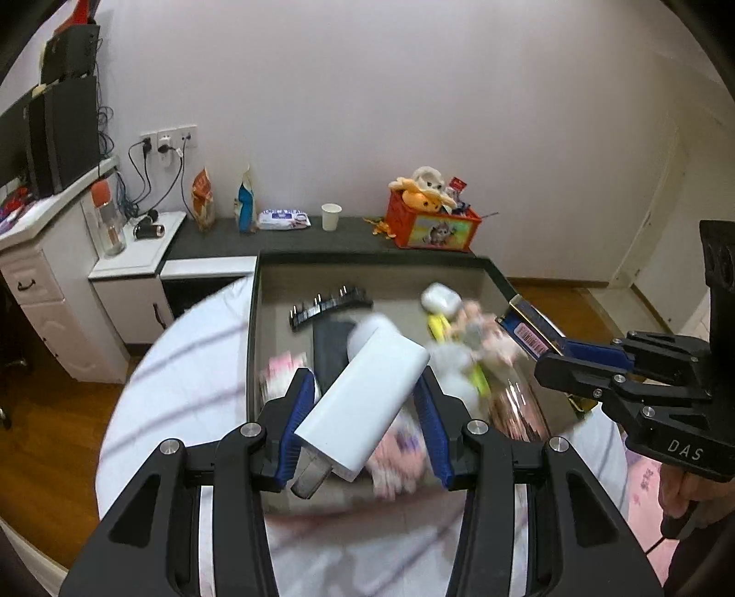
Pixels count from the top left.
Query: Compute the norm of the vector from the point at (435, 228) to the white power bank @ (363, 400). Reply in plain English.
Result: Roughly 39.8 inches.
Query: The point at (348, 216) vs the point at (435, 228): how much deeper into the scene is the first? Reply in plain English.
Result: Roughly 6.2 inches farther from the camera.
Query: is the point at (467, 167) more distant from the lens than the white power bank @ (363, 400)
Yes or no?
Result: Yes
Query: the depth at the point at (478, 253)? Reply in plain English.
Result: 58.8 inches.
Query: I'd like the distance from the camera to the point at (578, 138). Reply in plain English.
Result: Somewhere near 40.8 inches.
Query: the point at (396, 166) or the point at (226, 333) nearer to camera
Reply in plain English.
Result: The point at (226, 333) sits closer.
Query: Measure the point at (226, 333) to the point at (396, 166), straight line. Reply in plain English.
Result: Roughly 40.4 inches in a straight line.
